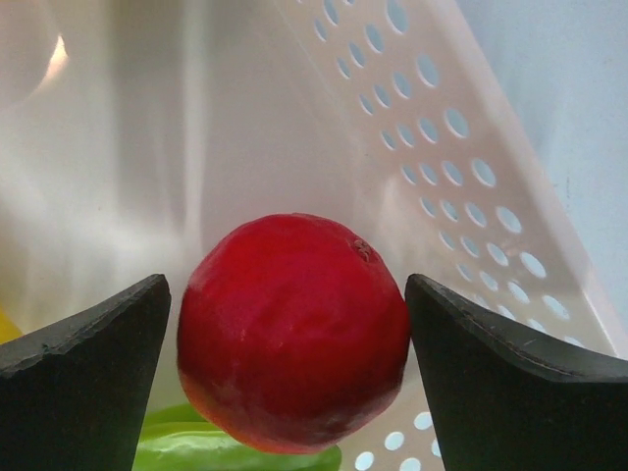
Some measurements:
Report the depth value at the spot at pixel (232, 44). 161 mm
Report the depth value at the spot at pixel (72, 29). 149 mm
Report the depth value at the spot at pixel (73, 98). 152 mm
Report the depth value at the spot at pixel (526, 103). 184 mm
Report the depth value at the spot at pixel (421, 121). 128 mm
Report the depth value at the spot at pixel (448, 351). 113 mm
